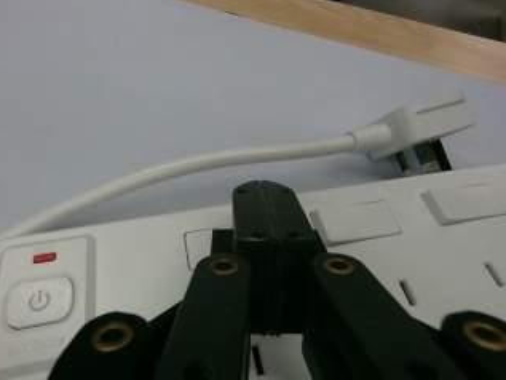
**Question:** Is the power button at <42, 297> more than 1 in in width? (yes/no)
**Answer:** No

